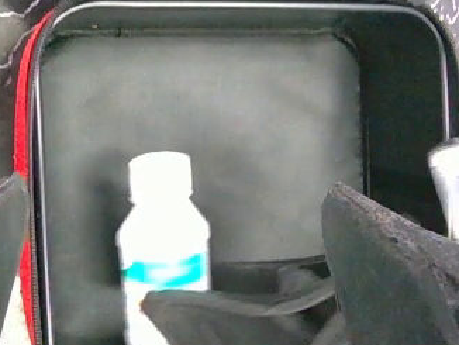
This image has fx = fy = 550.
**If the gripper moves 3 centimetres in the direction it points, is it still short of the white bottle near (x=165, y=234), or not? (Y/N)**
Y

